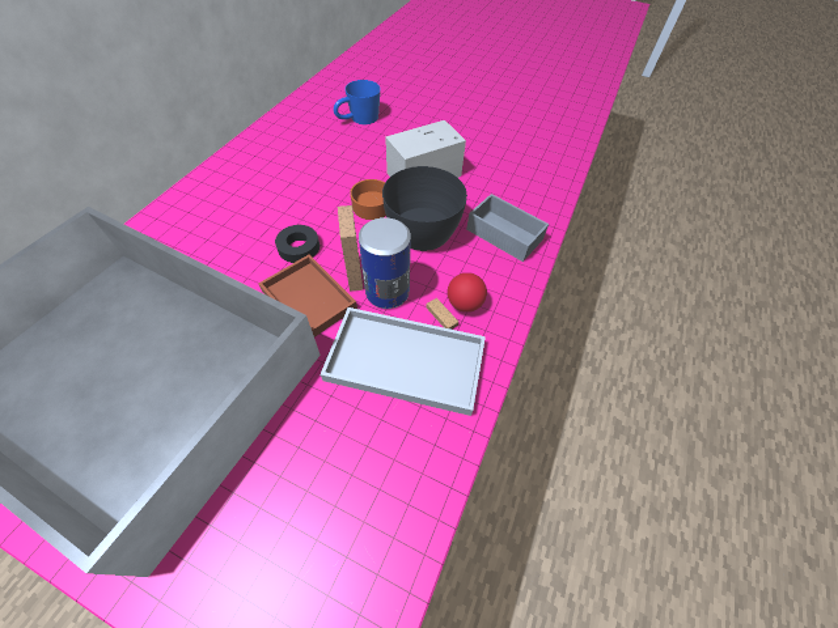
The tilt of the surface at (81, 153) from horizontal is 90°.
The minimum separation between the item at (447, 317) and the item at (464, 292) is 9 mm.
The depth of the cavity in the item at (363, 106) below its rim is 59 mm.
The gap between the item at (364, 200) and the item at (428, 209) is 12 mm.
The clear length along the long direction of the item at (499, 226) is 105 mm.
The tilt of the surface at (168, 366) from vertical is 90°.
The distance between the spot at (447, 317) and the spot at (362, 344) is 125 mm.
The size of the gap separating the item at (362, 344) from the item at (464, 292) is 33 mm.
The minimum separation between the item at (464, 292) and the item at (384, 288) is 55 mm.
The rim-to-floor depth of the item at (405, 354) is 14 mm.
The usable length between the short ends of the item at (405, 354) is 186 mm.
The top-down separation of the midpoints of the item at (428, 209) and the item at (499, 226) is 139 mm.
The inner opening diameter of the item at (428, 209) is 127 mm.
